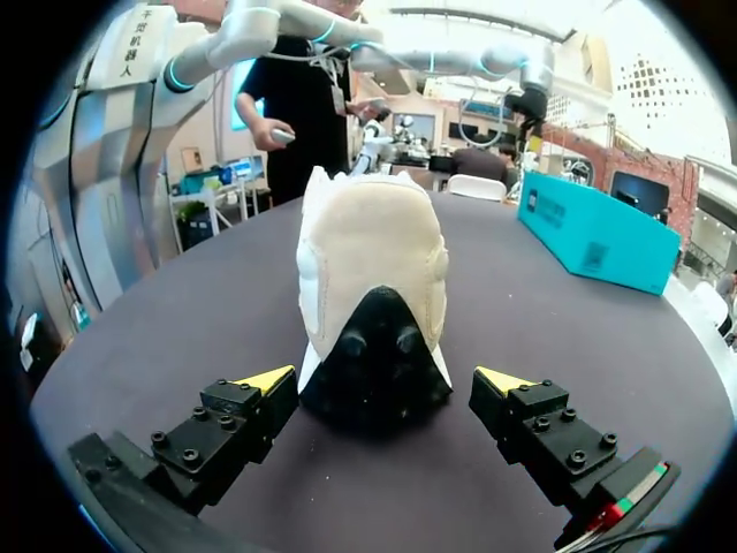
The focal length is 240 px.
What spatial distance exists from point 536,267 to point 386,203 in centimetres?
32.5

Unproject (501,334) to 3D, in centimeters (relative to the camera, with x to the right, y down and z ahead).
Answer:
(10.0, 4.5, 19.0)

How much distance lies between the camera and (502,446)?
67 millimetres

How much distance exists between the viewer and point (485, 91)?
458.7 cm

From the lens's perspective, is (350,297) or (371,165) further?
(371,165)

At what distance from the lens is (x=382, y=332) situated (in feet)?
0.297

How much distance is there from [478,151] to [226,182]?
221.1 centimetres

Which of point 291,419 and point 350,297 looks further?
point 291,419

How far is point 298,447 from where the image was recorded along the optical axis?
103 mm

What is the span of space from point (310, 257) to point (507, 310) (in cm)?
20.3

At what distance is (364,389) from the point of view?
0.100 metres

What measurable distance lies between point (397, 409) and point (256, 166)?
10.600ft

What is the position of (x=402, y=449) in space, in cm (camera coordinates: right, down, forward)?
(0.9, 8.9, 10.7)

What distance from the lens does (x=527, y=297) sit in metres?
0.242

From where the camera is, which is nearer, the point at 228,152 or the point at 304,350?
the point at 304,350

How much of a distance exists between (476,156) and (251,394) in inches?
85.76

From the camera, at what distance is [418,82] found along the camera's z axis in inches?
181.99

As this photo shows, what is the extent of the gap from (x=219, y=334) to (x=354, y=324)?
0.515 feet

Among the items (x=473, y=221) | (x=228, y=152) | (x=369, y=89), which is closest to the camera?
(x=473, y=221)

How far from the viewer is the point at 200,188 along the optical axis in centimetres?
148.7

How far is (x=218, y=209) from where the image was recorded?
5.394 feet

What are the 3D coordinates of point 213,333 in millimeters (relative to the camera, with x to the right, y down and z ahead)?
(-151, 44, 171)

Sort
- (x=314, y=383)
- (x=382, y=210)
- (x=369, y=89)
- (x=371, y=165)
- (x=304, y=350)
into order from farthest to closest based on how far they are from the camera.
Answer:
(x=369, y=89), (x=371, y=165), (x=304, y=350), (x=314, y=383), (x=382, y=210)
